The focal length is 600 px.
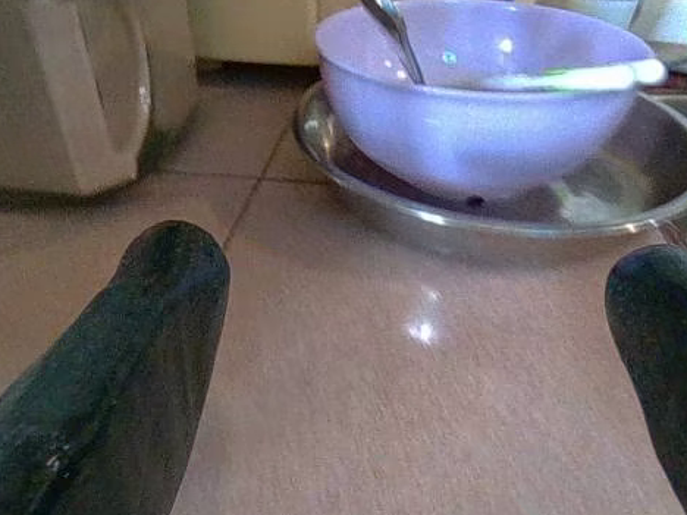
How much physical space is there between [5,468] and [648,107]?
0.306 metres

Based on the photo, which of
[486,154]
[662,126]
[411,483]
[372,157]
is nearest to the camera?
[411,483]

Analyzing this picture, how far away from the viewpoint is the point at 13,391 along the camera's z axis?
0.066 meters

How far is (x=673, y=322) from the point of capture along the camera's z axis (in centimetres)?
8.0

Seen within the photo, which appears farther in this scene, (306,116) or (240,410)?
(306,116)

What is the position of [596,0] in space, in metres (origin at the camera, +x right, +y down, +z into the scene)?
(0.159, -0.161, 0.357)

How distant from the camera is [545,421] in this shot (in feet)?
0.560

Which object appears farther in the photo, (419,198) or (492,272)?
(419,198)

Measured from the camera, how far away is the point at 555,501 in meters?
0.152

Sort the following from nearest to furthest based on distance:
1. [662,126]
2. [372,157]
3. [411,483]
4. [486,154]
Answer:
[411,483], [486,154], [372,157], [662,126]

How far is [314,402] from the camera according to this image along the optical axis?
178 millimetres

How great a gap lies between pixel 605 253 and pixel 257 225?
14.1cm

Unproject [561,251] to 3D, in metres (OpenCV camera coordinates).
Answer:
(0.086, -0.002, 0.228)

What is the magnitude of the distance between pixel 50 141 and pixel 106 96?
27 mm

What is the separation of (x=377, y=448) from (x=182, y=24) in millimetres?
213

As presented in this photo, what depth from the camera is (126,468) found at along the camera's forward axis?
6.6 cm

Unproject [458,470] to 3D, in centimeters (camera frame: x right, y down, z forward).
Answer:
(3.1, 5.8, 15.9)

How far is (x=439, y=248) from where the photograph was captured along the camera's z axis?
0.225m

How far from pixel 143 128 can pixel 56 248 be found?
0.060m

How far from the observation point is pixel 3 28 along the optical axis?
205mm

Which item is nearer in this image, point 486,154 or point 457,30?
point 486,154

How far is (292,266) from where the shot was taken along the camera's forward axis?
0.748 ft

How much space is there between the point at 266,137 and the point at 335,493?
201mm
